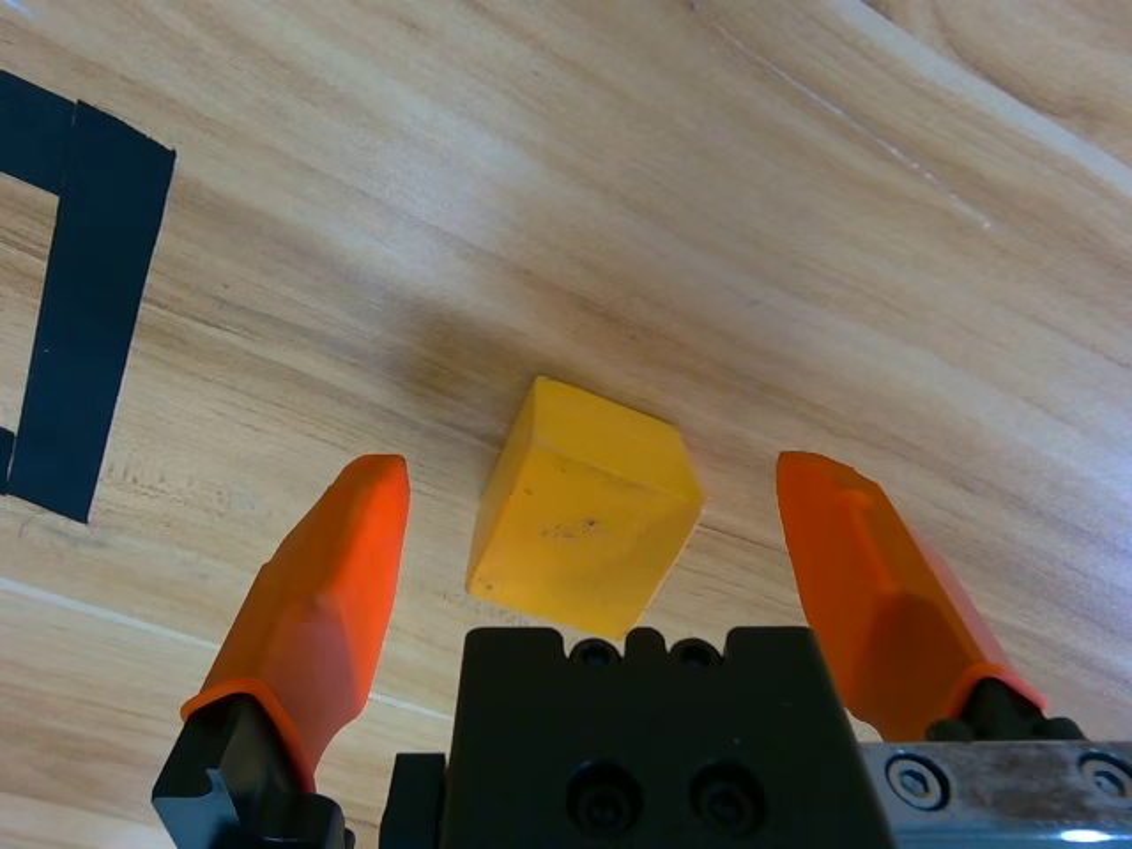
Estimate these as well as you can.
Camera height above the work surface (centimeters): 15.8
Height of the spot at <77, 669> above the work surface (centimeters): 0.0
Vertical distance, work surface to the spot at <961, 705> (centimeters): 9.4
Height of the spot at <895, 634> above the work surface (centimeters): 7.9
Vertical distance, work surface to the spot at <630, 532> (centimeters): 4.0
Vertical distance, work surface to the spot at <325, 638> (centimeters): 7.9
